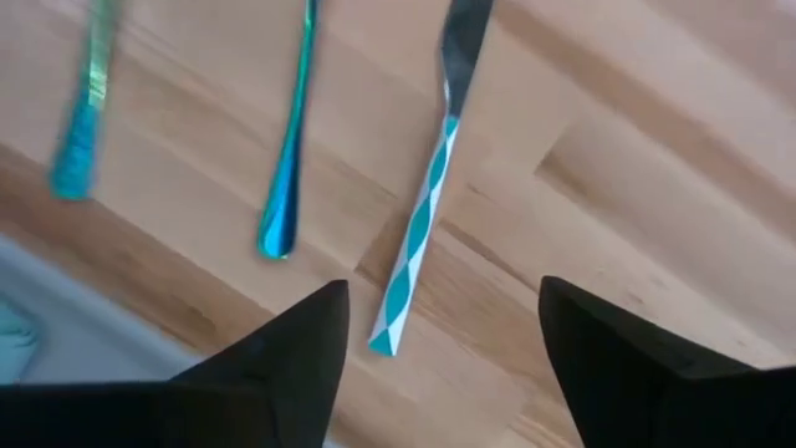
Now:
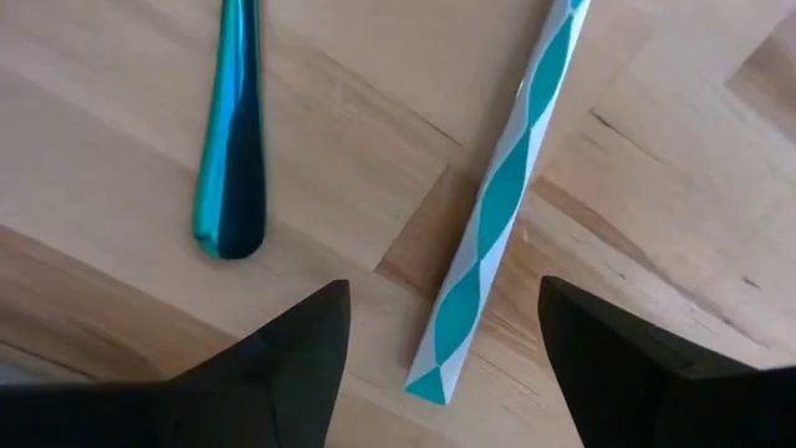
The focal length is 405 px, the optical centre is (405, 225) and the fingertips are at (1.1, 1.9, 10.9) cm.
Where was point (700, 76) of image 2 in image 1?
[520, 169]
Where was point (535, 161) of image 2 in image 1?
[439, 209]
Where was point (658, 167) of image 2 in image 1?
[507, 214]
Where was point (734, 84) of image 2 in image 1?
[538, 173]
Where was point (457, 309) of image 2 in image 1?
[397, 293]
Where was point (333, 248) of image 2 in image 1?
[331, 255]
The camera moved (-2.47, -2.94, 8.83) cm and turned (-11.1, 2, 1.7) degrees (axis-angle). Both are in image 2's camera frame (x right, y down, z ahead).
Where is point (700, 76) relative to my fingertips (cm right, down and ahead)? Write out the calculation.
In image 1: (520, 169)
Lens distortion: small
With the camera's turn undone = (520, 169) rotated by (11.1, -2, -1.7) degrees = (507, 83)
Disparity in x = 507 - 700 = -193 px
Pixels from centre = 507 - 405 = 102 px
Depth = (focal length * move right - pixels from centre * move ahead) / disparity = (405 * (-2.47) - 102 * 8.83) / (-193) = (-1000.35 - 900.66) / (-193) = -1901.01 / (-193) = 9.8 cm
Right of the camera ~ 7.3 cm
Down from the camera ~ -3.7 cm
Offset = (right, down, depth) - fingertips = (7.3, -3.7, 9.8) - (1.1, 1.9, 10.9) = (6.2, -5.6, -1.1) cm
Between the fingers? no
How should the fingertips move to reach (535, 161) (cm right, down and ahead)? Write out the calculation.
In image 1: (439, 209)
Lens distortion: small
With the camera's turn undone = (439, 209) rotated by (11.1, -2, -1.7) degrees = (424, 128)
Disparity in x = 424 - 535 = -111 px
Pixels from centre = 424 - 405 = 19 px
Depth = (focal length * move right - pixels from centre * move ahead) / disparity = (405 * (-2.47) - 19 * 8.83) / (-111) = (-1000.35 - 167.77) / (-111) = -1168.12 / (-111) = 10.5 cm
Right of the camera = (x - centre x) * depth / focal length = (535 - 405) * 10.5 / 405 = 3.4 cm
Down from the camera = (y - centre y) * depth / focal length = (161 - 225) * 10.5 / 405 = -1.7 cm
Offset = (right, down, depth) - fingertips = (3.4, -1.7, 10.5) - (1.1, 1.9, 10.9) = (2.3, -3.6, -0.4) cm
Between the fingers? no
